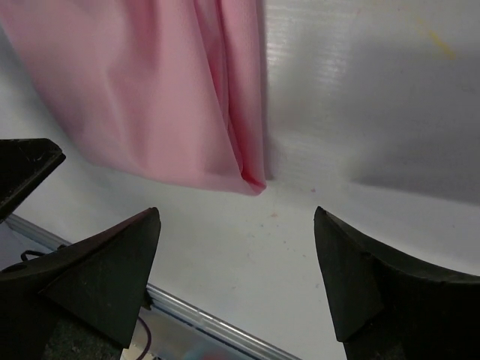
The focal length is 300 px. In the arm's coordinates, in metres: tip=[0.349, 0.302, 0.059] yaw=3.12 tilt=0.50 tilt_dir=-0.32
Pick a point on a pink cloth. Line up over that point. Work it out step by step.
Pink cloth: at (151, 82)
Going straight down, the gripper lands at: (266, 172)
Error right in the picture ≈ -0.065 m
Error up in the picture ≈ 0.048 m
Picture right, in the arm's axes = (cos(yaw), sin(yaw)) = (cos(3.12), sin(3.12)) = (-1.000, 0.022)
Picture up, in the arm's axes = (-sin(yaw), cos(yaw)) = (-0.022, -1.000)
Move = error right × picture right + error up × picture up = -0.065 × (-1.000, 0.022) + 0.048 × (-0.022, -1.000) = (0.064, -0.049) m
New position = tip + move = (0.349, 0.302) + (0.064, -0.049) = (0.413, 0.253) m
Length of the move = √(0.064² + (-0.049)²) = 0.081 m
Lined up to begin with (within 0.02 m)? 0.081 ≥ 0.02, so no
